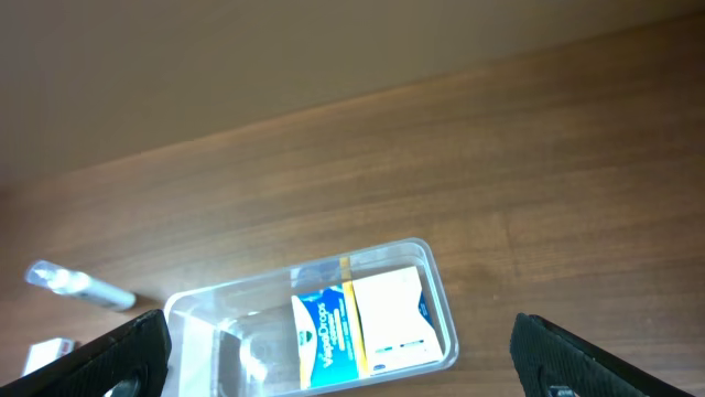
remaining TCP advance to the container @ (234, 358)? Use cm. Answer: About 26.4 cm.
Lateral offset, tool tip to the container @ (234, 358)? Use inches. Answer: Probably 6.0 in to the left.
